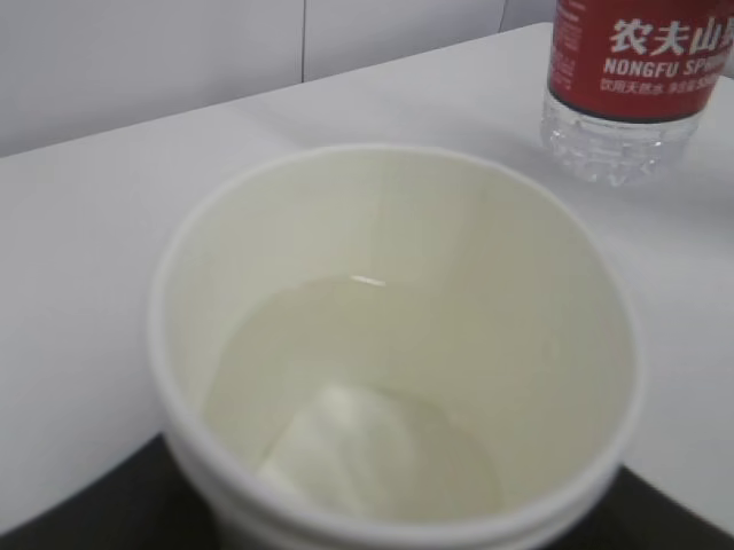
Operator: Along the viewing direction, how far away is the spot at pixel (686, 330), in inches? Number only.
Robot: 9.8
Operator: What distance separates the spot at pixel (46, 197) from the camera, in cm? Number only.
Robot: 27.1
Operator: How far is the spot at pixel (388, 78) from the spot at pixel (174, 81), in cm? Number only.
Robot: 17.3
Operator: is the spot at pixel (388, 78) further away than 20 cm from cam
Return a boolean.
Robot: True
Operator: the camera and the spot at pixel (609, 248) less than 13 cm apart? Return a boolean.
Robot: False
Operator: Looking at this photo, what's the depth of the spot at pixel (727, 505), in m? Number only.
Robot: 0.181
